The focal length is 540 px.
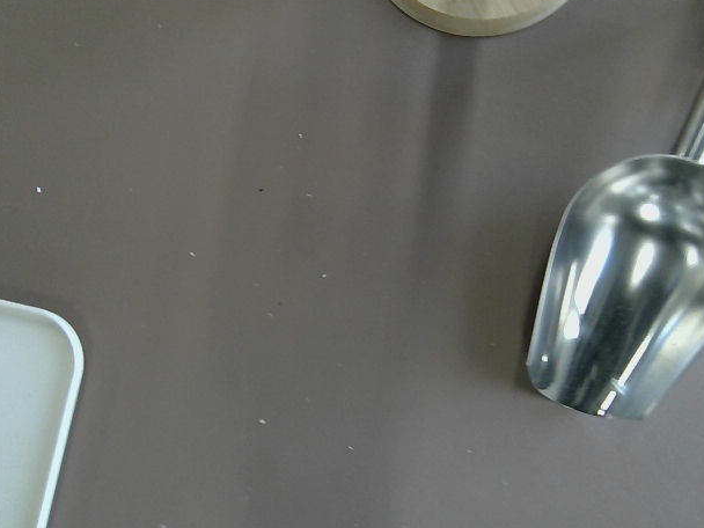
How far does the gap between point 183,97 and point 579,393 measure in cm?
30.3

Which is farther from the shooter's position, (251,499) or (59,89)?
(59,89)

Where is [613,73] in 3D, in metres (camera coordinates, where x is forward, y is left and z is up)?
(0.333, -0.162, 0.119)

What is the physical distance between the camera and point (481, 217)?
329 millimetres

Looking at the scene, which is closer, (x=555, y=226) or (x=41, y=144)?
(x=555, y=226)

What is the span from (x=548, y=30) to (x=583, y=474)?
0.270 meters

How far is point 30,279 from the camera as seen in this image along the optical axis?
0.345 m

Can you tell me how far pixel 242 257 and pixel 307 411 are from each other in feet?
0.338

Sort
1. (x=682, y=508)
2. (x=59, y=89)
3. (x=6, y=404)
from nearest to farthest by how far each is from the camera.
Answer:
(x=682, y=508) → (x=6, y=404) → (x=59, y=89)

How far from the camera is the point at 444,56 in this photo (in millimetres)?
342

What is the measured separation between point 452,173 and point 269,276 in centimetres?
13.1

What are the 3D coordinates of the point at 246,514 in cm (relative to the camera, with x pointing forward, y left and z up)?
(31.9, 6.3, -14.9)

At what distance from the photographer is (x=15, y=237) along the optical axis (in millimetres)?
348

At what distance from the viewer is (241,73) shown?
350 millimetres

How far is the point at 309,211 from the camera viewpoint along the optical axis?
1.105ft

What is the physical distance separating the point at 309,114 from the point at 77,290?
0.187 m

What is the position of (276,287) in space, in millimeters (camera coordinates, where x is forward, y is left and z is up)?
(333, 47, -15)

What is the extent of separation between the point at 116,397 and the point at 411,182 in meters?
0.228

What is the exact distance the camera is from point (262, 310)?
1.089ft

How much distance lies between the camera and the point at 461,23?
0.336 metres

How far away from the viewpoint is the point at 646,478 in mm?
306

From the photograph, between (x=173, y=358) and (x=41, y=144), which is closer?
(x=173, y=358)

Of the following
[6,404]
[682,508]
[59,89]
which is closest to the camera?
[682,508]
